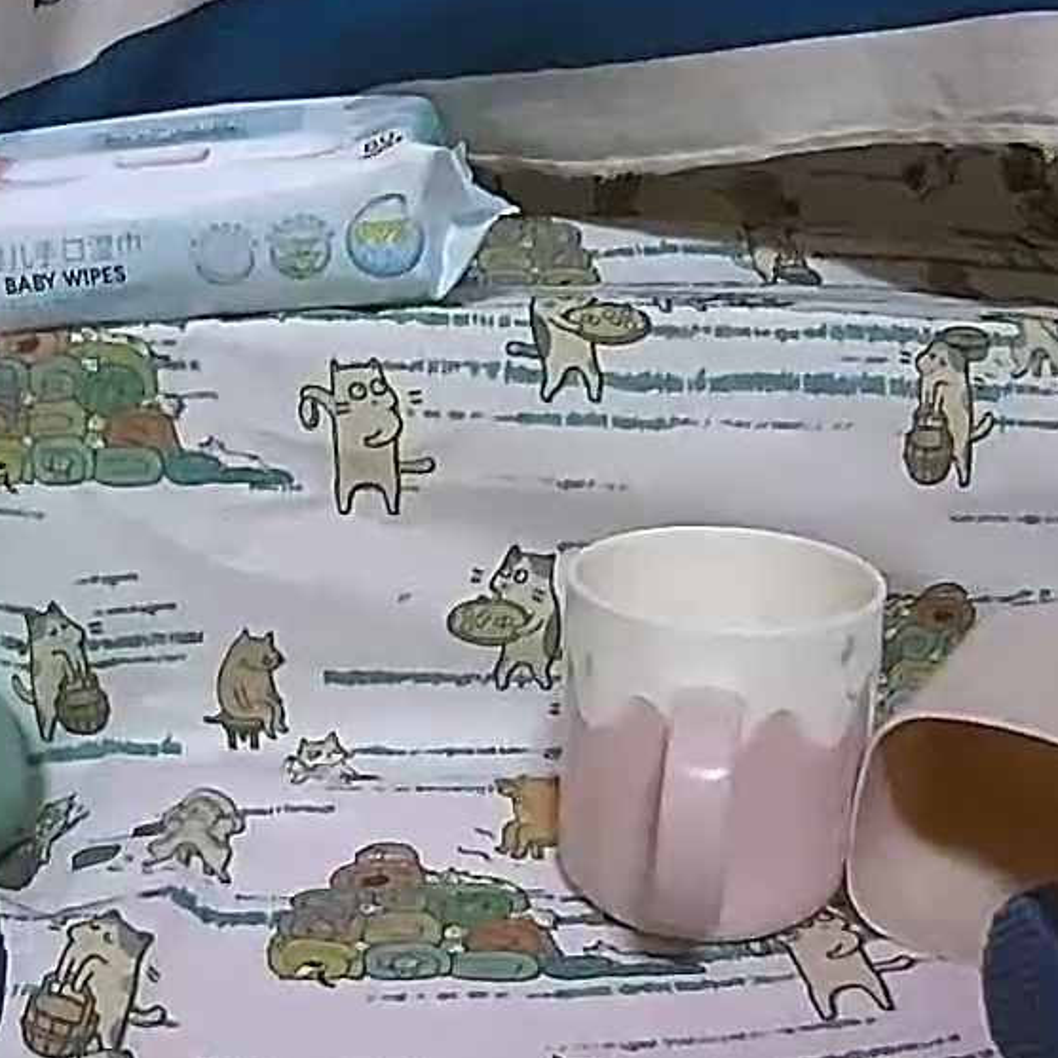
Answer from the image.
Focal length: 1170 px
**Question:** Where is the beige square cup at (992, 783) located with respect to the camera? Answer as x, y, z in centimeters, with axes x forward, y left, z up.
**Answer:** (29.6, -13.9, -6.5)

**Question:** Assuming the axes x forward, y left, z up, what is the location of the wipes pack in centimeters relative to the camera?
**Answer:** (34.1, 7.4, 10.3)

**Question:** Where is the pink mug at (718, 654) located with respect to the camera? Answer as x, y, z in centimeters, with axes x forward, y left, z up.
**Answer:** (26.0, -5.3, -2.4)

